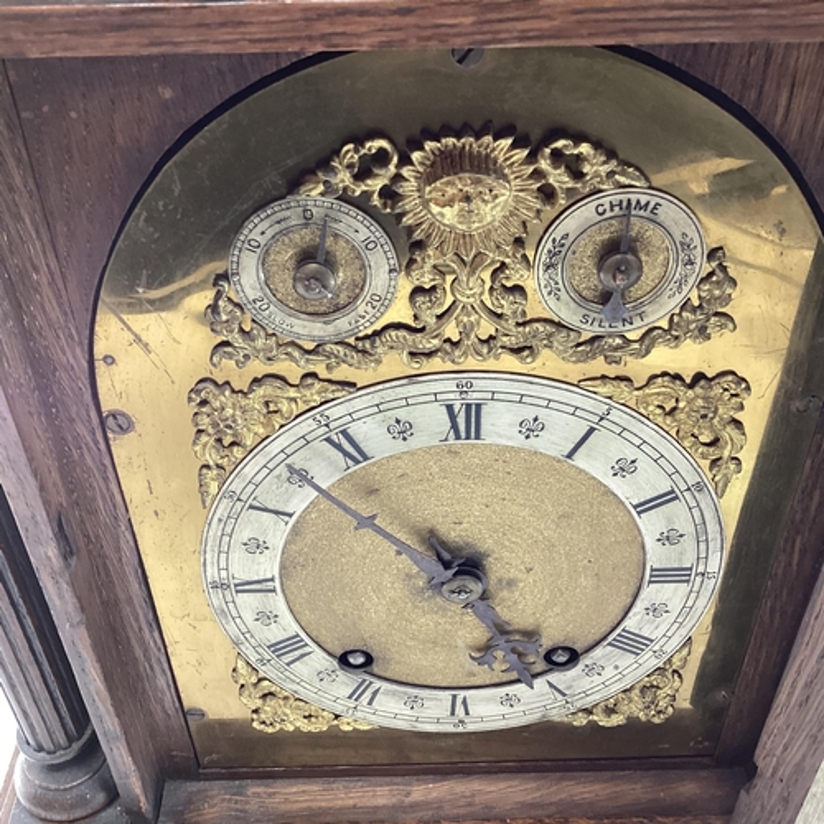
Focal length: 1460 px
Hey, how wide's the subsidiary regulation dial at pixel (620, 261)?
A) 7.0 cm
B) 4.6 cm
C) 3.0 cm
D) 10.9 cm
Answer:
B) 4.6 cm
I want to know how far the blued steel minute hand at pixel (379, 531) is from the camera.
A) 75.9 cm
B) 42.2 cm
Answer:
B) 42.2 cm
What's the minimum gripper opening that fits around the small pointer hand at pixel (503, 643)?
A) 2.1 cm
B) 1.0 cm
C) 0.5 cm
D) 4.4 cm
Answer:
A) 2.1 cm
